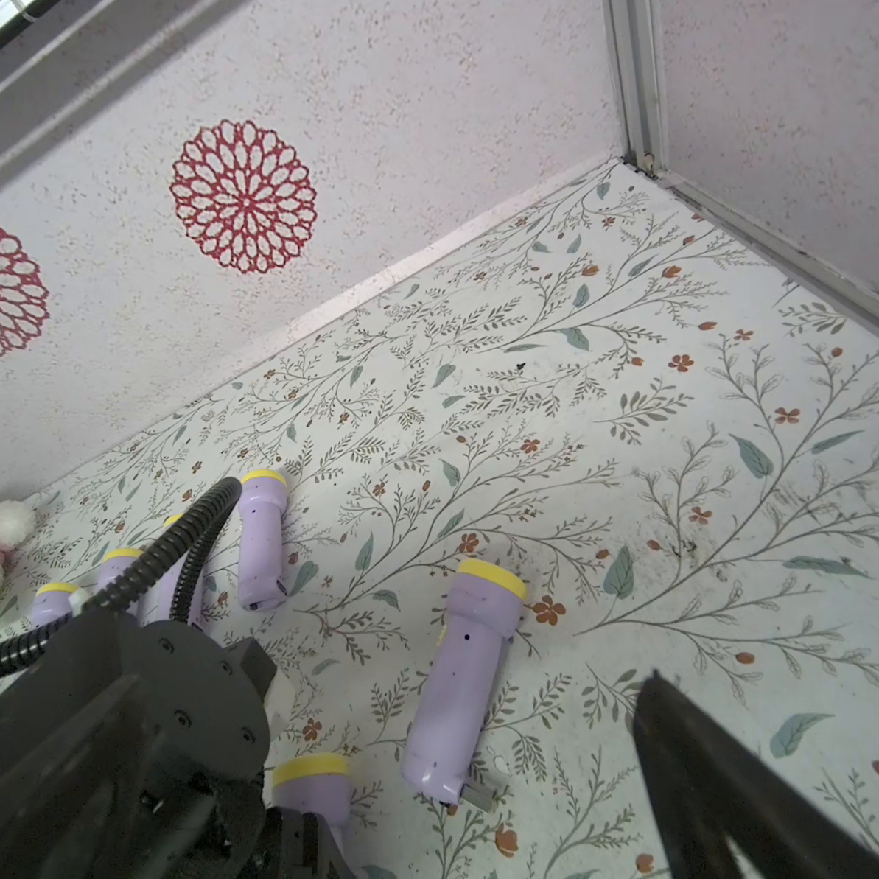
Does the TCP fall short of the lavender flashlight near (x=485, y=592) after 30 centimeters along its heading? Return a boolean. False
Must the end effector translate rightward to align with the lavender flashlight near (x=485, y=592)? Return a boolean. True
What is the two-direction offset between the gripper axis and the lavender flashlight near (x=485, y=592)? Right by 5.3 centimeters and down by 12.7 centimeters
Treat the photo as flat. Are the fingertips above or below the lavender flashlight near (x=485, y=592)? Below
